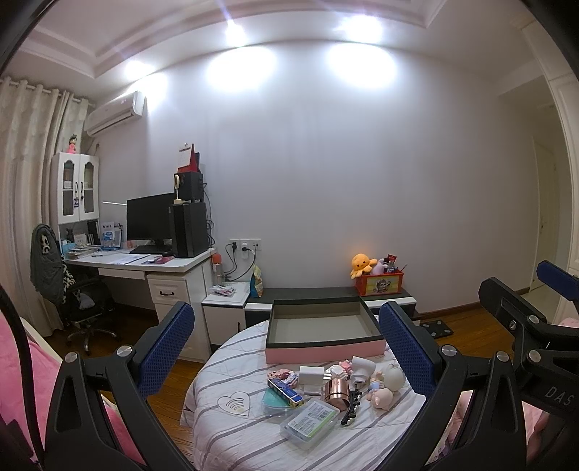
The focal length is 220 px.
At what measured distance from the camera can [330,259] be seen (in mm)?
1649

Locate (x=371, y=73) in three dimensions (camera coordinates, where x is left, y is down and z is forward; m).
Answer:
(-0.748, -1.406, 1.406)

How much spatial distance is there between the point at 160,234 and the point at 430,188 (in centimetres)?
218.8

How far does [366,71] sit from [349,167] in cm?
92.7

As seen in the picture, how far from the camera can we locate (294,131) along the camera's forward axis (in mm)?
1534

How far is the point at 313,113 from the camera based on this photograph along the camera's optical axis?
4.934 ft

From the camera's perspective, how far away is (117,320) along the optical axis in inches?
65.73

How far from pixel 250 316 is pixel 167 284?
1.864 feet

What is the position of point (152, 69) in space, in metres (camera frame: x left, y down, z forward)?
(1.331, -1.709, 1.462)

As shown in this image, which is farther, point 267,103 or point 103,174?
point 103,174

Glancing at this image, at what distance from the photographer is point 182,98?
5.085ft

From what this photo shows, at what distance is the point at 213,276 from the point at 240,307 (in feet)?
1.260

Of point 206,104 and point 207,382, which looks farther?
point 206,104

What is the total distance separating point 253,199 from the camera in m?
1.625

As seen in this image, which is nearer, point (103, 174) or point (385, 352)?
point (385, 352)

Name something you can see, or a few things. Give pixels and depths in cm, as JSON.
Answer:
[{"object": "round table", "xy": [235, 428], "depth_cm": 26.2}, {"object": "black monitor", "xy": [148, 217], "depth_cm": 155.0}, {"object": "copper-coloured cup", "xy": [337, 390], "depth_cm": 31.4}, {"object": "white desk", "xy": [134, 266], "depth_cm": 120.1}, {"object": "red crate", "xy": [378, 284], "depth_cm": 143.6}, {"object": "orange plush", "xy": [362, 264], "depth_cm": 146.8}]

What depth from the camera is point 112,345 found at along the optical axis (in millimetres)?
1264

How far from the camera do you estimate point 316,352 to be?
0.438m
